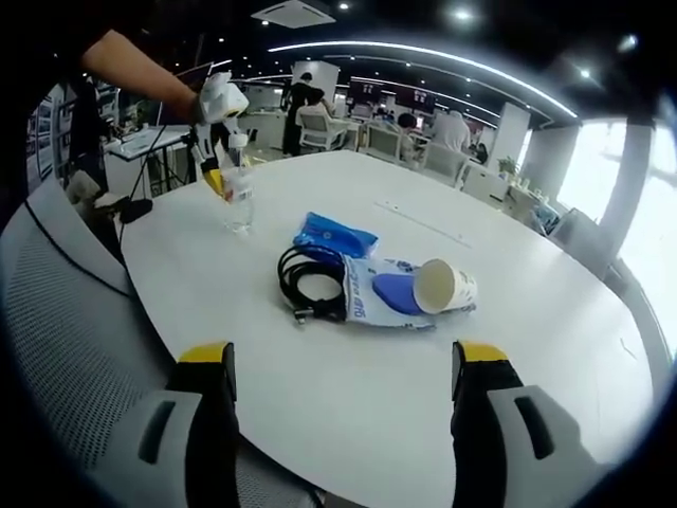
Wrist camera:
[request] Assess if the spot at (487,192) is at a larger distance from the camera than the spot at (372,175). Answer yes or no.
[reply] yes
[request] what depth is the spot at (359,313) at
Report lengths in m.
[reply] 0.254m
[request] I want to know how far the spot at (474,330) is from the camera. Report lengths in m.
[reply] 0.285m
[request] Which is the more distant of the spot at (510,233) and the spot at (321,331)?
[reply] the spot at (510,233)
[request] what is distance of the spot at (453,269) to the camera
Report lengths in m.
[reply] 0.254m
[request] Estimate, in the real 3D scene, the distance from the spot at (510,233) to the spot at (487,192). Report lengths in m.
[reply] 2.416m
